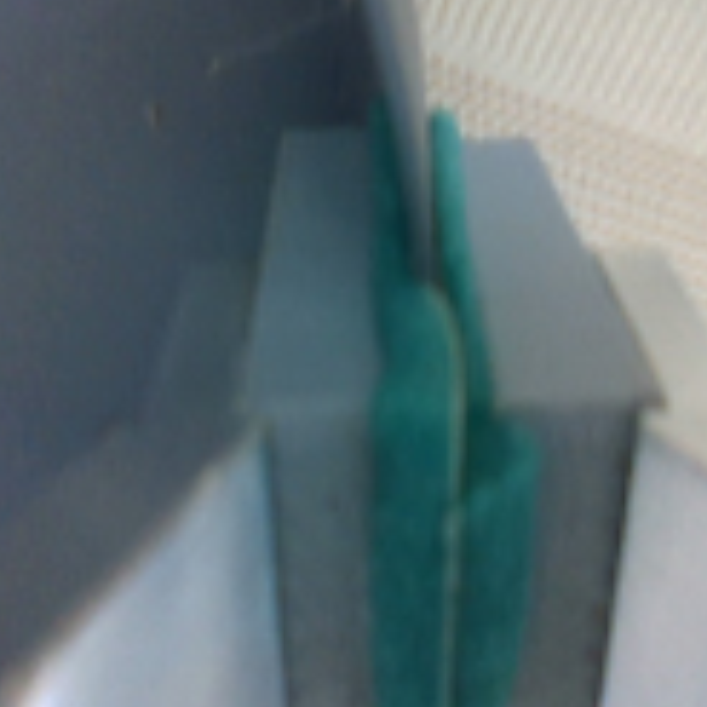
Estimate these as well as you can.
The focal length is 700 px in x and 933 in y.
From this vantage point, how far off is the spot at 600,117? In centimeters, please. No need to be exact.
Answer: 10
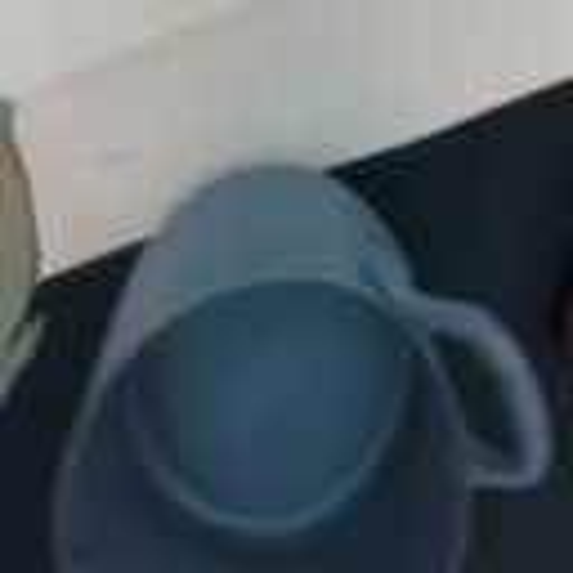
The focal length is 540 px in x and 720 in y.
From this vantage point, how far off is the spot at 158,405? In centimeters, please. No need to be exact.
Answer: 22
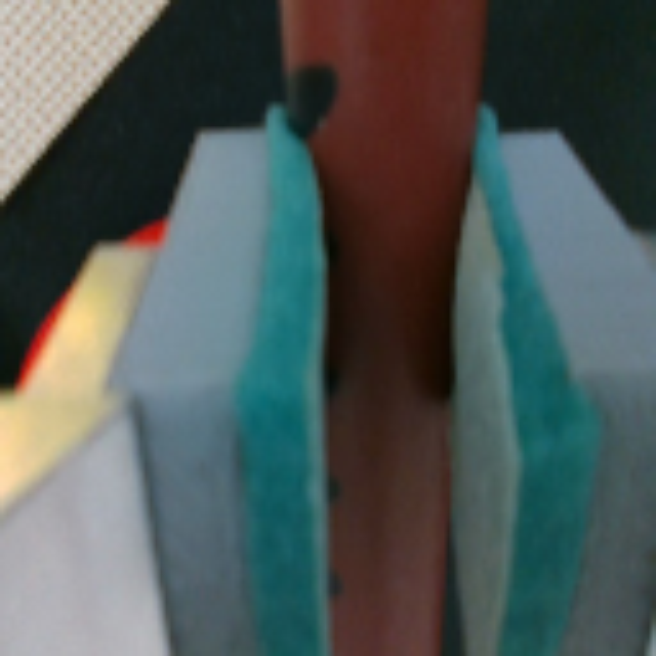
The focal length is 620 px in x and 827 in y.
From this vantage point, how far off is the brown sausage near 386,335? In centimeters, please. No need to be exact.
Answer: 8
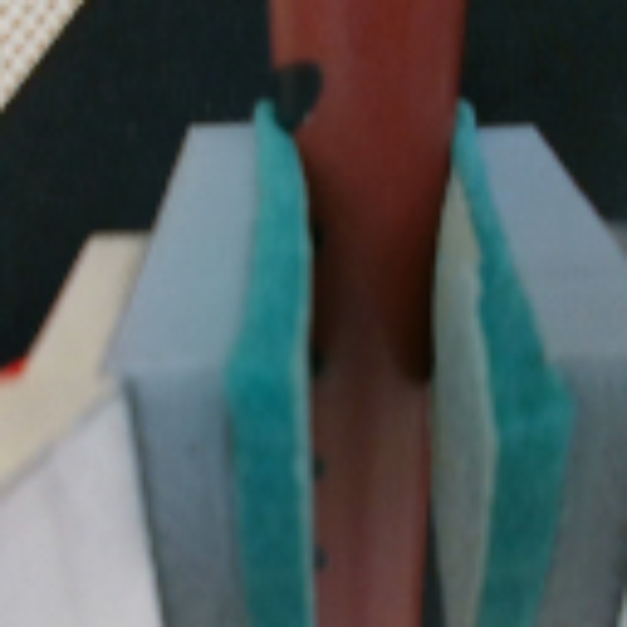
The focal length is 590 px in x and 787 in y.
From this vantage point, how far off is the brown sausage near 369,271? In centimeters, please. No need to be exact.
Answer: 8
